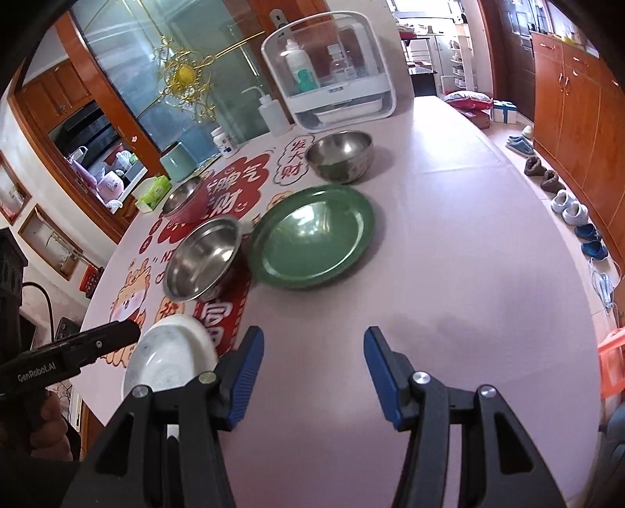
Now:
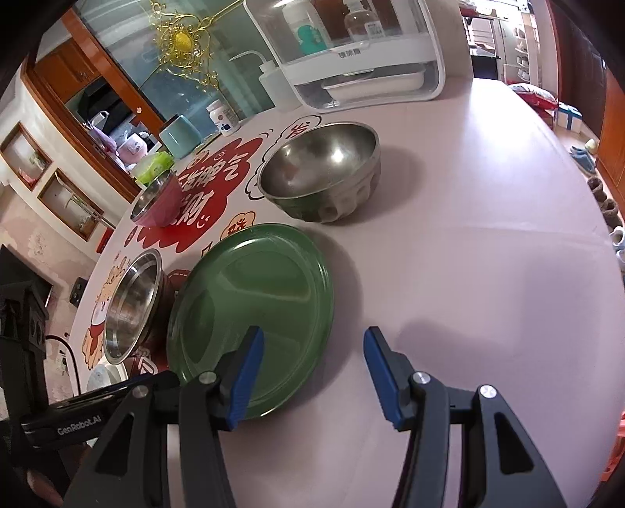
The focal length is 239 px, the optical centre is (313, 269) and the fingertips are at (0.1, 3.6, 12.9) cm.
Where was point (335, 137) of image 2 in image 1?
[347, 138]
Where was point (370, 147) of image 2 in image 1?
[368, 142]
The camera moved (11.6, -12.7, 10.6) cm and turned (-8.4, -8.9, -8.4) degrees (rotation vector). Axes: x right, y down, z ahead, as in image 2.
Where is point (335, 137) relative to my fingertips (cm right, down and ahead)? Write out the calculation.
In image 1: (347, 138)
Lens distortion: too large to triangulate
Depth ≈ 20.3 cm
Right of the camera ≈ 2.1 cm
Down from the camera ≈ -12.5 cm
From the fingertips = (right, down, depth) - fingertips = (2.1, -12.5, 20.3) - (0.1, 3.6, 12.9) = (2.0, -16.1, 7.4) cm
If I closed now, would that point be between the fingertips? no
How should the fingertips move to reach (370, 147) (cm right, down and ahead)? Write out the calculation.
In image 1: (368, 142)
Lens distortion: too large to triangulate
Depth ≈ 18.1 cm
Right of the camera ≈ 4.9 cm
Down from the camera ≈ -10.4 cm
From the fingertips = (right, down, depth) - fingertips = (4.9, -10.4, 18.1) - (0.1, 3.6, 12.9) = (4.8, -14.0, 5.2) cm
If I closed now, would that point be between the fingertips? no
